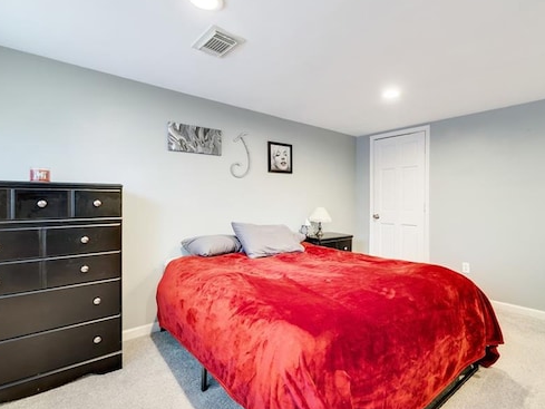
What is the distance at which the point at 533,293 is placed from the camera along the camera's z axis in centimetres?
265

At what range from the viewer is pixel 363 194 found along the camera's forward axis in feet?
14.5

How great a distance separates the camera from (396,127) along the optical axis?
386 centimetres

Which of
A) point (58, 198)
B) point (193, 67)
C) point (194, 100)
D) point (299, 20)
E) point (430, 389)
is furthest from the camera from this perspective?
point (194, 100)

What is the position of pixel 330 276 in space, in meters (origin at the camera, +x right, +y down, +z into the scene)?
(0.41, 0.49, 1.85)

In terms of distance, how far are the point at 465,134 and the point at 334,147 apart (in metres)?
1.77

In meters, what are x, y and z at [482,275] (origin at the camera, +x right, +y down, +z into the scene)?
(2.53, 0.86, 3.05)

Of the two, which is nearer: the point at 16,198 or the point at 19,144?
the point at 16,198

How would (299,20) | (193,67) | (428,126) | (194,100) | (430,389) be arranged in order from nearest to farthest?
(430,389) < (299,20) < (193,67) < (194,100) < (428,126)

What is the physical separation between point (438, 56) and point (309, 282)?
1882mm

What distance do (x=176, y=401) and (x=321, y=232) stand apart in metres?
2.51

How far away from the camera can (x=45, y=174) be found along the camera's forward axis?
210cm

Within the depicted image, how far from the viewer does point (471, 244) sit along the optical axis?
10.3ft

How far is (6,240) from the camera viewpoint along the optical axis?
1.88 meters

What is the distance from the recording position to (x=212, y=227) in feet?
10.1

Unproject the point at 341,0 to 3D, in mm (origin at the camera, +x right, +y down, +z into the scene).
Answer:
(386, -1105, 1473)

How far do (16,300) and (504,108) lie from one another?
460cm

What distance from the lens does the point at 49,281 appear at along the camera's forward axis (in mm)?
1985

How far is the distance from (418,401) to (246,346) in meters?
0.90

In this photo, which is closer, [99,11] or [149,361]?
[99,11]

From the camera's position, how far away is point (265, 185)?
349cm

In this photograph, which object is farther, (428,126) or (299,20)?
(428,126)

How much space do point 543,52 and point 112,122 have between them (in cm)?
344
